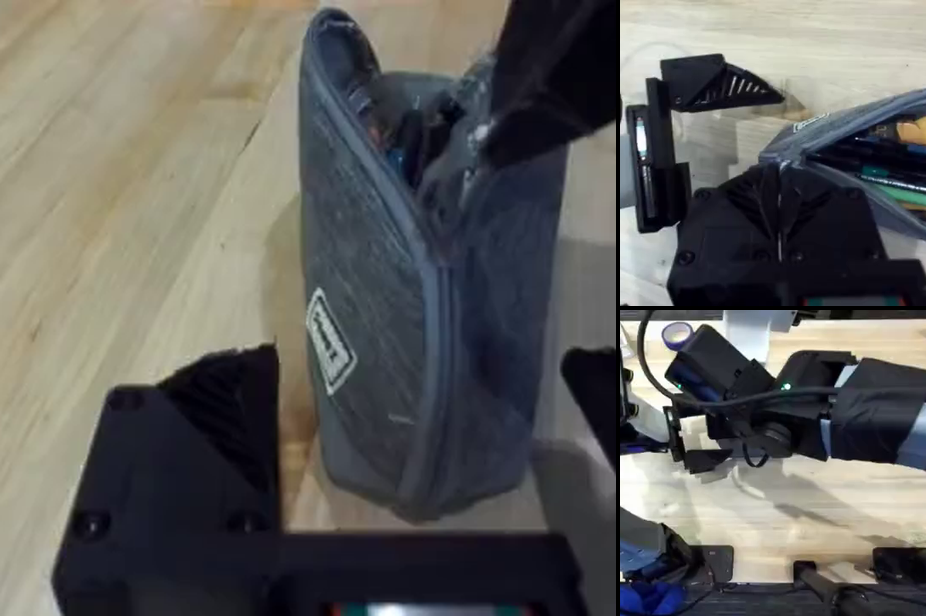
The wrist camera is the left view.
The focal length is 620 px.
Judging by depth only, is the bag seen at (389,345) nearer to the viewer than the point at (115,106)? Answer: yes
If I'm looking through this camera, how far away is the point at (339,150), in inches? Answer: 9 in
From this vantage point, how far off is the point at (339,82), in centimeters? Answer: 24 cm
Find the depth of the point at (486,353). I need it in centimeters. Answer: 20 cm
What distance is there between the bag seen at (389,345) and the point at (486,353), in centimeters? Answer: 3 cm
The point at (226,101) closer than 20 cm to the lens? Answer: no
